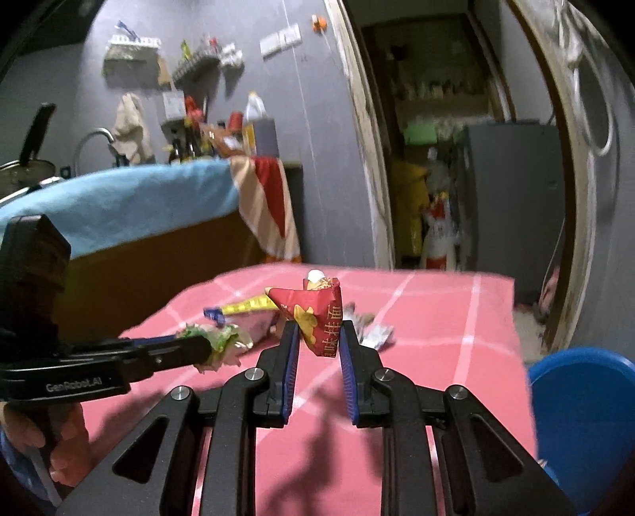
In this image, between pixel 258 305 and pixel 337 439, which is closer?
pixel 337 439

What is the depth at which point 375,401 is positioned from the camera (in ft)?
0.224

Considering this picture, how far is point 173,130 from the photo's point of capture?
73.5cm

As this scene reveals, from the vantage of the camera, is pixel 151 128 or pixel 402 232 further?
pixel 402 232

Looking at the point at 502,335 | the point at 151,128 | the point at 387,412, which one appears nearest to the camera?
the point at 387,412

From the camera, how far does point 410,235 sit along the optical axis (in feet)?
5.146

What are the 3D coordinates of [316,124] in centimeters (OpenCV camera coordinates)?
(0.4, -44.3, 68.7)

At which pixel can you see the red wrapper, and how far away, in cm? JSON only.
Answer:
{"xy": [318, 314], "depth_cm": 11.0}

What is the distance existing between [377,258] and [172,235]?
59.3 cm

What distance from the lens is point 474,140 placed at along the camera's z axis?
0.735 meters

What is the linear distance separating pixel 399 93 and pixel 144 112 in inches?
69.34

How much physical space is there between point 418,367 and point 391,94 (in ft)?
6.659

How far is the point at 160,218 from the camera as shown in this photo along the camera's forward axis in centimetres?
35.1

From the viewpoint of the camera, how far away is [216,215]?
472 mm

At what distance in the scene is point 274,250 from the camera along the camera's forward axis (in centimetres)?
63.7

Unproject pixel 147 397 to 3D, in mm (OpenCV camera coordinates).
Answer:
(-165, 131, 171)

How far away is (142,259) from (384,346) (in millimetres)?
379

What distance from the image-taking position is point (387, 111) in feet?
5.155
